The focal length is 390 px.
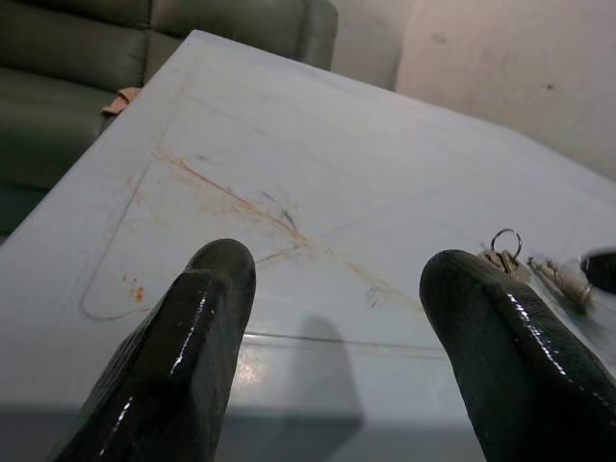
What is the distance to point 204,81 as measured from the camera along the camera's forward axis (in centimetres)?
45.9

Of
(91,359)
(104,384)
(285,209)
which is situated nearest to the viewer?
(104,384)

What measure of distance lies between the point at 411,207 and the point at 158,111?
0.732 ft

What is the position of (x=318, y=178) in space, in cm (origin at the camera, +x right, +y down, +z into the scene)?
(0.5, -3.8, 30.0)

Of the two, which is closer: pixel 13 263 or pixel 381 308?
pixel 13 263

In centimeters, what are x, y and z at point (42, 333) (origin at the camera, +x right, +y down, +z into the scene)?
(-8.4, 3.3, 12.2)

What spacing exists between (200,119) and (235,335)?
29.2 centimetres

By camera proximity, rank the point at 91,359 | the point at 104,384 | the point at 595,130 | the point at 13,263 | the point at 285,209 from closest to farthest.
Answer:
the point at 104,384, the point at 91,359, the point at 13,263, the point at 285,209, the point at 595,130

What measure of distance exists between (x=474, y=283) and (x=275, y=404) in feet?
0.253

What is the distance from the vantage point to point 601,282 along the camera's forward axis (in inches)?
10.17

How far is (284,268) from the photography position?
0.625ft

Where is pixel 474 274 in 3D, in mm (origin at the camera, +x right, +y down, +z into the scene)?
(35, 10, 85)

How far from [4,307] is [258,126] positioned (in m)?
0.278

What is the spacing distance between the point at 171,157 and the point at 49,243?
11.6cm

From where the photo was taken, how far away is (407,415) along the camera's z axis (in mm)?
137

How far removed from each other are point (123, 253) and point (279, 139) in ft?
0.719

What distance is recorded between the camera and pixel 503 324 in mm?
70

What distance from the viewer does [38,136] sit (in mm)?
927

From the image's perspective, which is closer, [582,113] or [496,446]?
[496,446]

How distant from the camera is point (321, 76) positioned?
742mm

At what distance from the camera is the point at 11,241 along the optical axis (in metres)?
0.154

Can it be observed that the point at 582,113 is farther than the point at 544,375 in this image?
Yes

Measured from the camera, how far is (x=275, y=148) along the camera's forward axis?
0.331 metres
